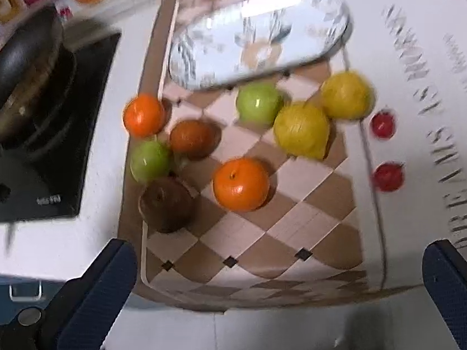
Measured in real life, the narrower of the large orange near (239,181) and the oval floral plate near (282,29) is the large orange.
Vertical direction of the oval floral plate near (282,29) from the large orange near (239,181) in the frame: up
